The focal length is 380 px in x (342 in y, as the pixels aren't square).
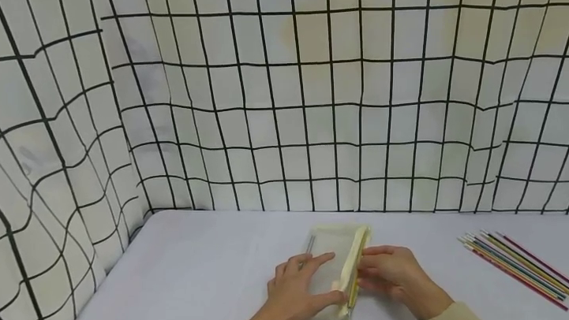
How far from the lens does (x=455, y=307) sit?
0.447 meters

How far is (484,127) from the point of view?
0.627m

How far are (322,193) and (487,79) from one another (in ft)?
1.244

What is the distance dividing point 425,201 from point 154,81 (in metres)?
0.565

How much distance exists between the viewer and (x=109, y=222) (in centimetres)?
67.3

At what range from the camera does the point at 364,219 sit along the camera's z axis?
759 millimetres

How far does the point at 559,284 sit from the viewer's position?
560mm

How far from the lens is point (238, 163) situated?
2.439ft

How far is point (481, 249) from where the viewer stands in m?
0.641

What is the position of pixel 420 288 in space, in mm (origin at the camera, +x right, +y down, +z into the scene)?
(177, 186, 482)

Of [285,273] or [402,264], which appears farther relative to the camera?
[285,273]

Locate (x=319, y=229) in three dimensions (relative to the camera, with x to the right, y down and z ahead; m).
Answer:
(0.068, 0.147, 0.731)

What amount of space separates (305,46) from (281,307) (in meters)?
0.427

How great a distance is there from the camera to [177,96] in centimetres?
71.2

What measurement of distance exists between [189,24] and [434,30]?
0.382 metres

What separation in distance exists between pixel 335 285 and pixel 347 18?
17.67 inches

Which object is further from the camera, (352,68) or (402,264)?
(352,68)

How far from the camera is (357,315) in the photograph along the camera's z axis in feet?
1.841

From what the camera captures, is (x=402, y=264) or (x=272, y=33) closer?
(x=402, y=264)

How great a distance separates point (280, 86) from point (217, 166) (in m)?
0.221

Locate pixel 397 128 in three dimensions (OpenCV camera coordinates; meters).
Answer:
(0.204, -0.063, 0.673)
